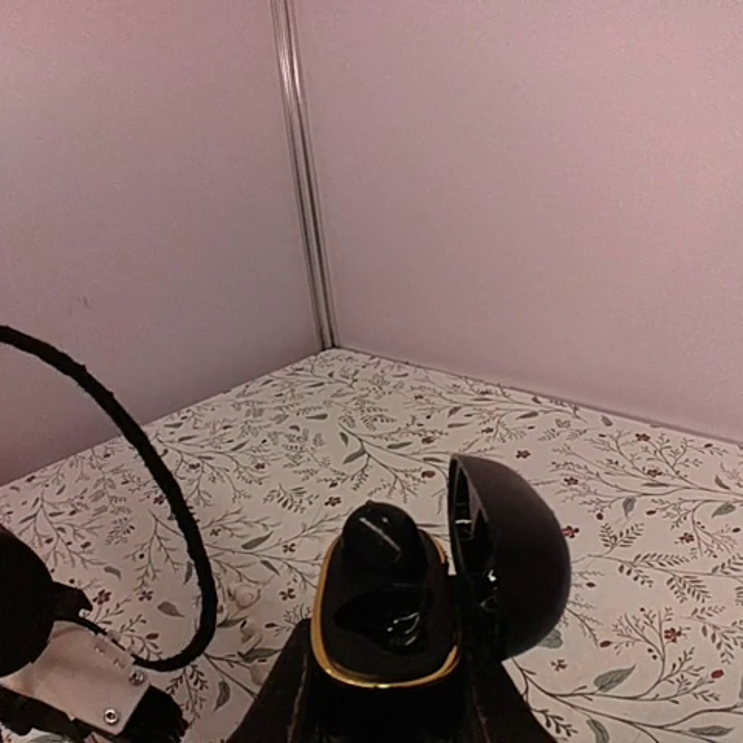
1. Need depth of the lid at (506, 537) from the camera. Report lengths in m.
0.084 m
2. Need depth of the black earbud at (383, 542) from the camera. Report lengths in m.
0.091 m
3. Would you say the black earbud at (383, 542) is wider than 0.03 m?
no
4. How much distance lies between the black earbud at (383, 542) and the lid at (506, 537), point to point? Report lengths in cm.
2.2 cm
